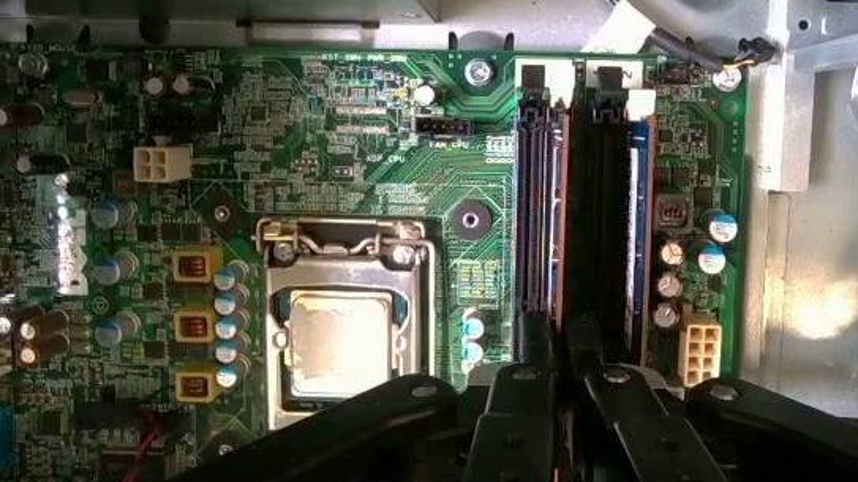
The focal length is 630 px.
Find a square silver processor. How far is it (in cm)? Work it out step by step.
Position in the image: (338, 329)
Opposite edges: (289, 343), (392, 343)
Size in pixels = 392 − 289 = 103 px
True size ≈ 3.1 cm
Distance from the camera = focal length × true size ÷ size in pixels = 630 × 3.1 ÷ 103 = 19.0 cm
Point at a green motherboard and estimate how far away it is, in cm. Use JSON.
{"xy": [250, 234], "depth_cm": 18.7}
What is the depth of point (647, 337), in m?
0.178
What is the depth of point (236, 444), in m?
0.192
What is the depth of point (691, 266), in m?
0.183
